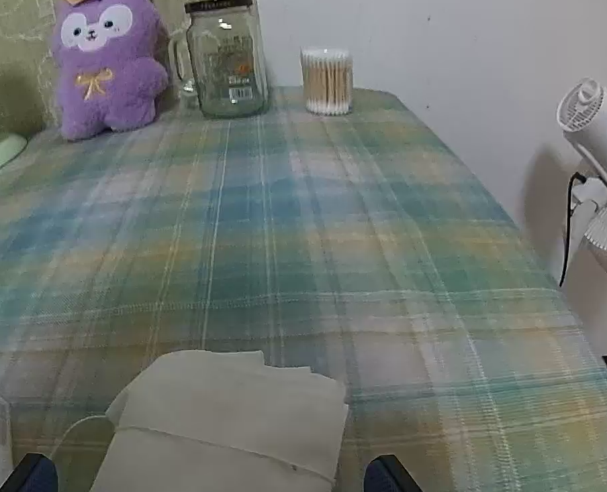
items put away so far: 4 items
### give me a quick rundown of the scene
A table covered in a plaid cloth has a stack of off-white fabric-like material at the front, between the gripper tips. Along the back are a plush toy, a glass jar with a handle and a clear container of cotton swabs. A white fan is off to the right by a pale wall.

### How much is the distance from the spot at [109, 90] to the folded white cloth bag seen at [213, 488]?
~446 millimeters

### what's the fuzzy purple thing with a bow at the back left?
A plush toy

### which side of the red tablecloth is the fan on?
The fan is on the right, but the tablecloth is a plaid of mostly green, blue and yellow, not red.

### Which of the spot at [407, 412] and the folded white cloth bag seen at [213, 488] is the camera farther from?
The spot at [407, 412]

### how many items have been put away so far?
4 items

